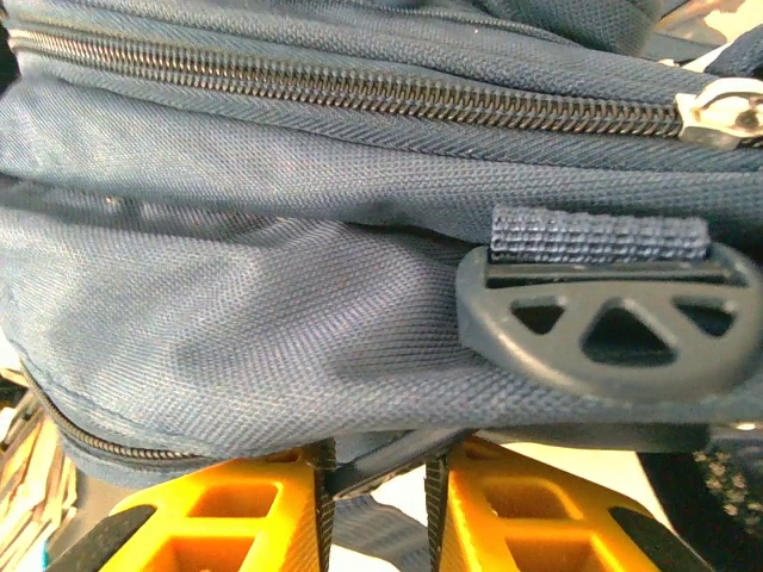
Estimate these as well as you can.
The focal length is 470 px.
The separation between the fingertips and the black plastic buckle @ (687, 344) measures 6.1 cm.
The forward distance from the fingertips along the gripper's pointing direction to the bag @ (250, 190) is 0.9 cm.
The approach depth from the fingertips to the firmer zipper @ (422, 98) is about 1.3 cm.
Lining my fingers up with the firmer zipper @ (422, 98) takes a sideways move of 0.6 cm to the right.
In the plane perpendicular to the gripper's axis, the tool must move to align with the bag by 2.2 cm to the left and 5.1 cm up.
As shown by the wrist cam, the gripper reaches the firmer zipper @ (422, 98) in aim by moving up.
